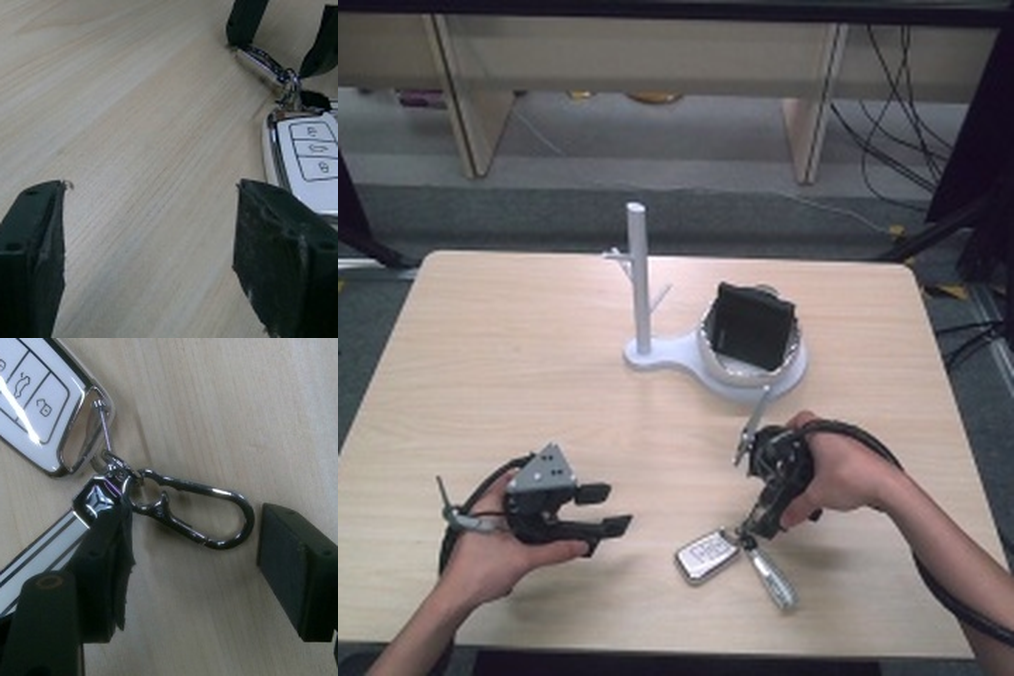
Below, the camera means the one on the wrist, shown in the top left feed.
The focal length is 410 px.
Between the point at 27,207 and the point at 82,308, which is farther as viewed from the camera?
the point at 82,308

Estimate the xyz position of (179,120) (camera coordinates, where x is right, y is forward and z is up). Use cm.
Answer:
(0.4, 20.2, 2.3)

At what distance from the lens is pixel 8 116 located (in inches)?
6.85

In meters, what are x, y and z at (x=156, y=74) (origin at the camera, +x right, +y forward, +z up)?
(-0.007, 0.220, 0.049)

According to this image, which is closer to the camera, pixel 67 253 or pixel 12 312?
pixel 12 312

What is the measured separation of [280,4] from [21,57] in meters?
0.193

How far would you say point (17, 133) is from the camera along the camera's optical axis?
0.556 feet

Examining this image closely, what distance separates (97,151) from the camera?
176mm

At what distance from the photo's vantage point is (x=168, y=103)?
20.8cm

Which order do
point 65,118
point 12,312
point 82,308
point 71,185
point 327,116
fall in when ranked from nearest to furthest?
point 12,312 < point 82,308 < point 71,185 < point 65,118 < point 327,116

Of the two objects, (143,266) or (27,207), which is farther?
(143,266)

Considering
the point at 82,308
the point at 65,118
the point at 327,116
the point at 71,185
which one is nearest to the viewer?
the point at 82,308

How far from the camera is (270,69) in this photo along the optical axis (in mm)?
232

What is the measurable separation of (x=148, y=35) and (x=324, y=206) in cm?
13.8

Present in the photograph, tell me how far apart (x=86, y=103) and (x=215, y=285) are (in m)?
0.101

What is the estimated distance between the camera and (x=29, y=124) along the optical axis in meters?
0.175

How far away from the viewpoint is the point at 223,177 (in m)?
0.186

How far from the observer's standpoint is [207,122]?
0.207 meters

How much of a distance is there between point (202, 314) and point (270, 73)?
142mm

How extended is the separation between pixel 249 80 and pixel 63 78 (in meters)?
0.104

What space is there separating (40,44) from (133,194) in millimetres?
102

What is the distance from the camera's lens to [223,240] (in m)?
0.165

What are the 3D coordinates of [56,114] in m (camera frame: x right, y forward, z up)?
(-0.051, 0.182, 0.024)
